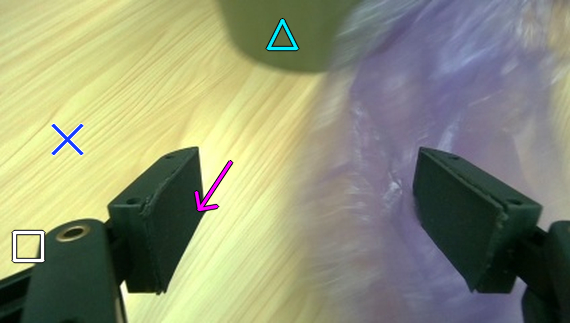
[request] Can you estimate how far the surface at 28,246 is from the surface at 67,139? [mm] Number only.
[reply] 78
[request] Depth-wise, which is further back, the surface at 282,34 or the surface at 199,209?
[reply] surface at 282,34
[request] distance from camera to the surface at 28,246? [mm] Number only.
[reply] 164
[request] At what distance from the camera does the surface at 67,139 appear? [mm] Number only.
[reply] 207
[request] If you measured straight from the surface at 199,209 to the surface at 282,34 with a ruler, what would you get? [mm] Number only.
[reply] 147
